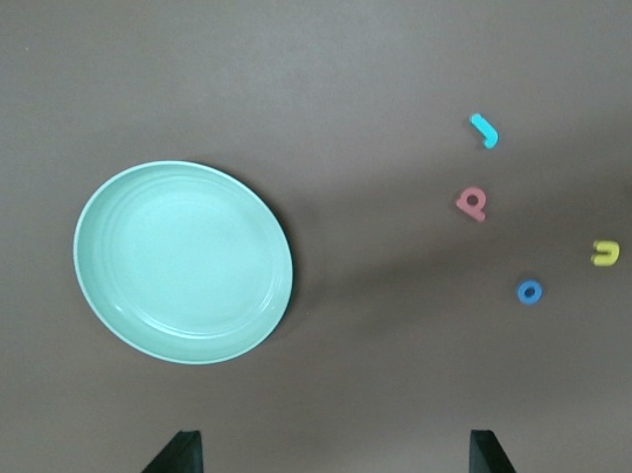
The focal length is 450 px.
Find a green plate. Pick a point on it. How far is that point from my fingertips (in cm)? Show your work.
Where the fingertips would meet: pixel (337, 440), depth ≈ 16.4 cm
Green plate: pixel (183, 258), depth ≈ 42.9 cm
Forward = object depth - fingertip depth = 42.9 - 16.4 = 26.5 cm
Right of the fingertips ≈ -16.2 cm
Down from the fingertips ≈ -7.2 cm
Distance = √(forward² + right² + down²) = √(26.5² + (-16.2)² + (-7.2)²) = 31.9 cm
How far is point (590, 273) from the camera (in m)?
0.459
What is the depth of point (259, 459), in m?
0.515
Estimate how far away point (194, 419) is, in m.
0.495
